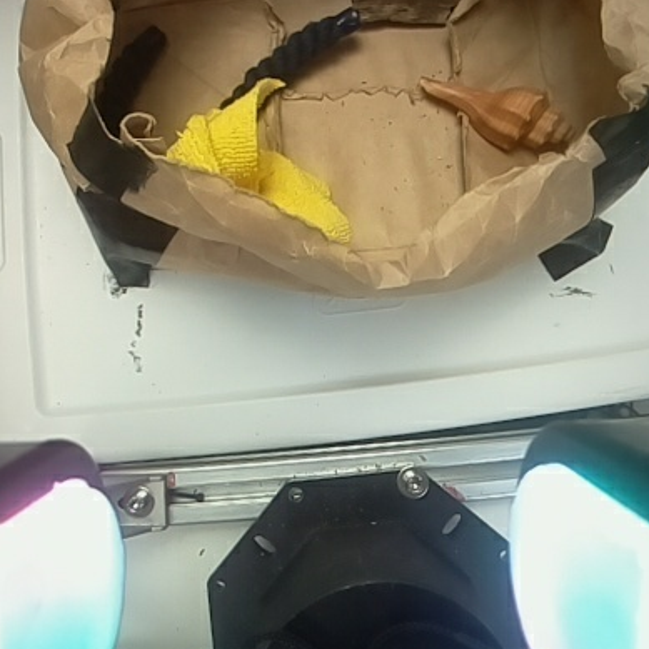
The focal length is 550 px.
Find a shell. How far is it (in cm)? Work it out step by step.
Location: (503, 110)
Edges: (493, 145), (498, 90)
Size in pixels = √((498 − 493)² + (145 − 90)²) = 55 px
Physical size ≈ 2.8 cm
Depth = focal length × physical size ÷ size in pixels = 550 × 2.8 ÷ 55 = 28.0 cm
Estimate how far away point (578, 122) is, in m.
0.282
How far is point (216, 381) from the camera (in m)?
0.293
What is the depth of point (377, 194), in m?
0.303
